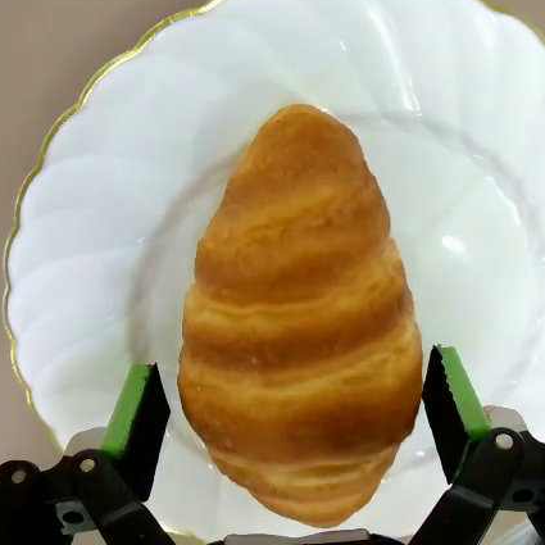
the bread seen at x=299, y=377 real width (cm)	6.1
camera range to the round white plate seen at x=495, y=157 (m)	0.124
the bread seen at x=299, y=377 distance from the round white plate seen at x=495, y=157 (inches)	3.4
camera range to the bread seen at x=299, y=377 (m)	0.105
